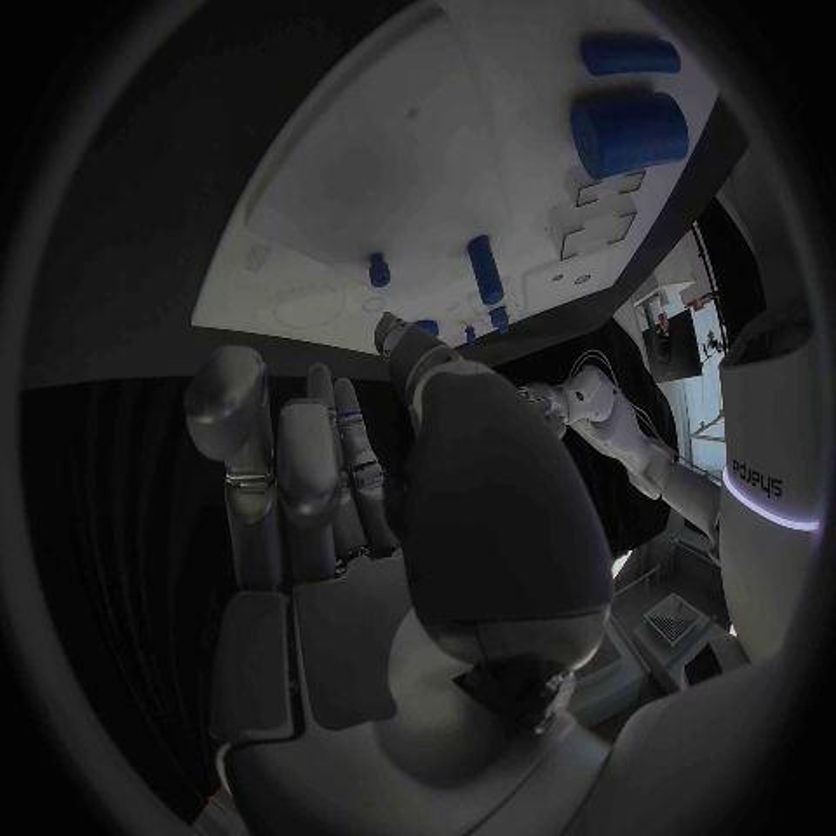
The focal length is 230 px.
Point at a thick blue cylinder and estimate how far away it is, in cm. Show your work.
Position in the image: (479, 253)
Endpoints: (476, 239), (495, 304)
Size in the image = √((495 − 476)² + (304 − 239)²) = 68 px
True size ≈ 3.9 cm
Depth = focal length × true size / size in the image = 230 × 3.9 / 68 = 13.2 cm
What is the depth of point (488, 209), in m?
0.115
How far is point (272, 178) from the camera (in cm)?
6.7
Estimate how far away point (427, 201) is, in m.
0.103
